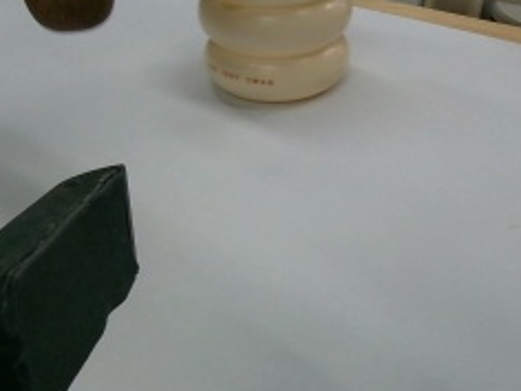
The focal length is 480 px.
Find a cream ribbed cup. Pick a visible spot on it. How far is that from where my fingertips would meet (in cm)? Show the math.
Where the fingertips would meet: pixel (339, 191), depth ~ 11.2 cm
Cream ribbed cup: pixel (277, 7), depth ~ 28.8 cm
Forward = object depth - fingertip depth = 28.8 - 11.2 = 17.6 cm
Right of the fingertips ~ -2.3 cm
Down from the fingertips ~ -9.7 cm
Straight-line distance = sqrt(forward**2 + right**2 + down**2) = sqrt(17.6**2 + (-2.3)**2 + (-9.7)**2) = 20.2 cm
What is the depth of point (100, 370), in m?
0.17
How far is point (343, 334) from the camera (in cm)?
18.3
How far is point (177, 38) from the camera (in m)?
0.42
